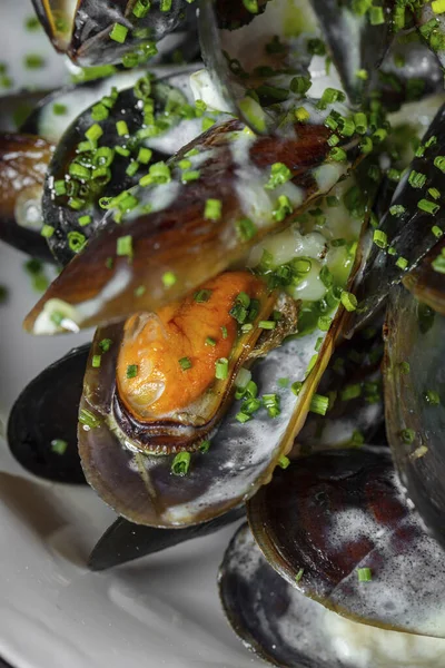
Query: teleop here, will the open mussel at [206, 375] fit between the pads at 60 mm open?
Result: yes
Query: If I'm looking through this camera, how far away is the mussel shell at [189, 225]?
Result: 159 mm
Query: Estimate how far from the lens the open mussel at [206, 375] is.
Result: 182 mm
